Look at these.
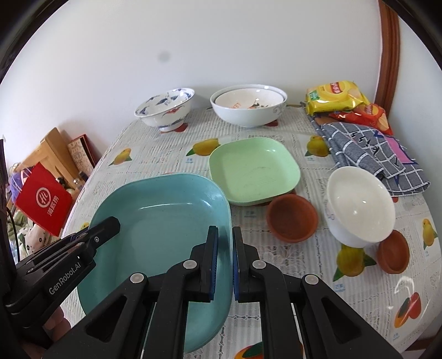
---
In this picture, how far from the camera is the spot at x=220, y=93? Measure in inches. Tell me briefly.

Depth: 16.8 inches.

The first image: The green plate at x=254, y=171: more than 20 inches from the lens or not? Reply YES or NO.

NO

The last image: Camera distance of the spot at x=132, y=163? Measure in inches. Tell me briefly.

Close to 14.7 inches.

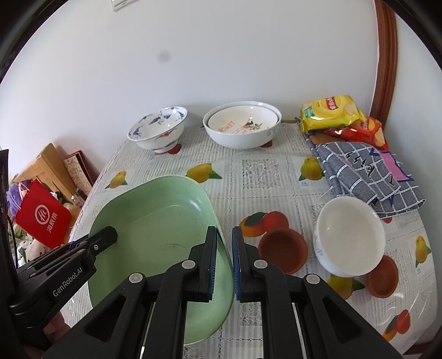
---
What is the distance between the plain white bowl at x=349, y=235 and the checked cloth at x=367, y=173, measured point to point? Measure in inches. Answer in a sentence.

It comes to 6.0 inches.

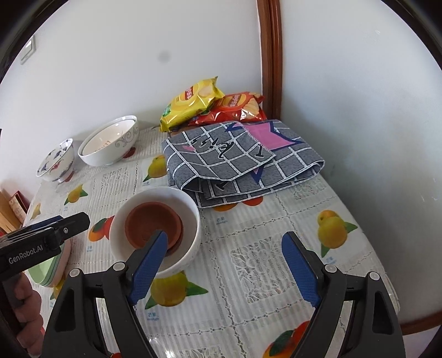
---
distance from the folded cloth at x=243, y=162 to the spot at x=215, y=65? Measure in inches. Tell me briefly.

Looks like 14.9 inches.

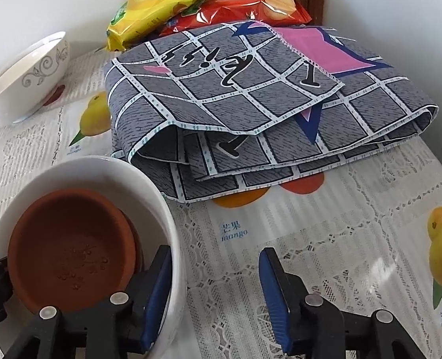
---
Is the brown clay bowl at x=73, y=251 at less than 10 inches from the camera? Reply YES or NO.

YES

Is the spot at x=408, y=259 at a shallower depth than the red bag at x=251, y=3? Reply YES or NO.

YES

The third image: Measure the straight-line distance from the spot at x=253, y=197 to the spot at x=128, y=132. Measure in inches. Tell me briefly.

About 12.5 inches.

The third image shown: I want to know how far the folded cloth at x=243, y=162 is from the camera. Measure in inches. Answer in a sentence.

It's 11.3 inches away.

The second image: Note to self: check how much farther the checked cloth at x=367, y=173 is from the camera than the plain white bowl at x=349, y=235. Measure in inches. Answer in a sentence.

Depth difference is 1.8 inches.

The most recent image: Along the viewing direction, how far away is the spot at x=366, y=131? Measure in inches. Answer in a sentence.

That's 6.0 inches.

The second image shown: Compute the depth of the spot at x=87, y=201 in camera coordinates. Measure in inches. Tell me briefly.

Estimated at 14.7 inches.

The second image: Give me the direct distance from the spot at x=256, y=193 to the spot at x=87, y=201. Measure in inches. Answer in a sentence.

They're about 18.1 inches apart.

